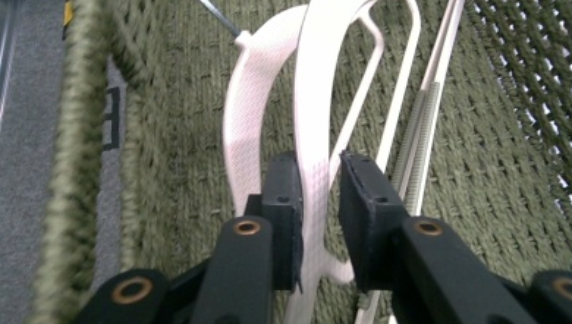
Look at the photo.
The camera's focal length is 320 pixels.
Prompt: From the camera, how far is the spot at pixel (182,100) (inches)?
Response: I'd estimate 8.4in.

Prompt: Find the distance between the spot at pixel (531,255) and the spot at pixel (266,52). Use inches.
Response: Best guess: 7.9in.

Prompt: Is the spot at pixel (266,52) less than 3in out from the lens?
Response: No

